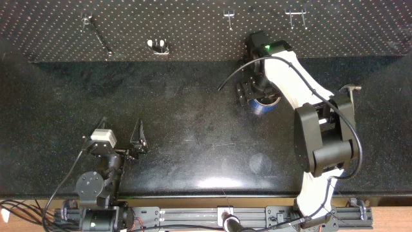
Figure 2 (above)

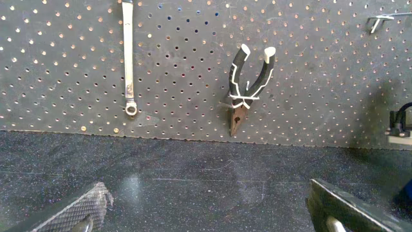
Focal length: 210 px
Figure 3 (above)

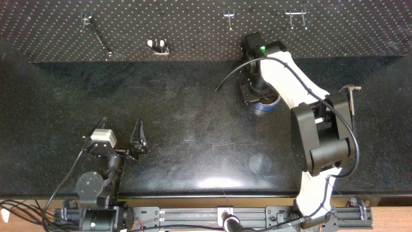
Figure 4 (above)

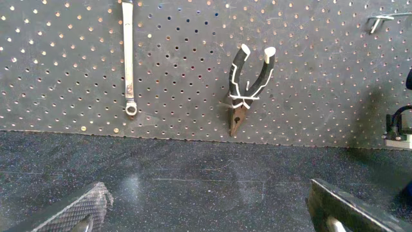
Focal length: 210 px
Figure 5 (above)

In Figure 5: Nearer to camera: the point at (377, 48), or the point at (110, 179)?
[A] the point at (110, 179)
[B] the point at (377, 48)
A
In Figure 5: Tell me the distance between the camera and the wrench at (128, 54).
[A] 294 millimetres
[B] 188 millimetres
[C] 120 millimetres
A
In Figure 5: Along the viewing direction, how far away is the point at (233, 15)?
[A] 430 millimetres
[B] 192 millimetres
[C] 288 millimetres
C
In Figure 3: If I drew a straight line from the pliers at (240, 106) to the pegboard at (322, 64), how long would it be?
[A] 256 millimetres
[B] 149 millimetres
B
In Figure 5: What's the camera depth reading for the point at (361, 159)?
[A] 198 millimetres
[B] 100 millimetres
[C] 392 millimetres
C
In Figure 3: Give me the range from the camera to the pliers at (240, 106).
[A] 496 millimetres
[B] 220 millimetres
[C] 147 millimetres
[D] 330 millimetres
D
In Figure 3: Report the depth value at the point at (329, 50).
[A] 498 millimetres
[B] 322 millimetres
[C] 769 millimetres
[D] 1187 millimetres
B
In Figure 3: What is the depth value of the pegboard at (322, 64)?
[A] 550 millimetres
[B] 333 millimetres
B
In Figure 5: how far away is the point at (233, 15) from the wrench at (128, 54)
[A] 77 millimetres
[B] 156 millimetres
B
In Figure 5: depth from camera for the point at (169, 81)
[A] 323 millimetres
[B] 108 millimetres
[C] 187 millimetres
A
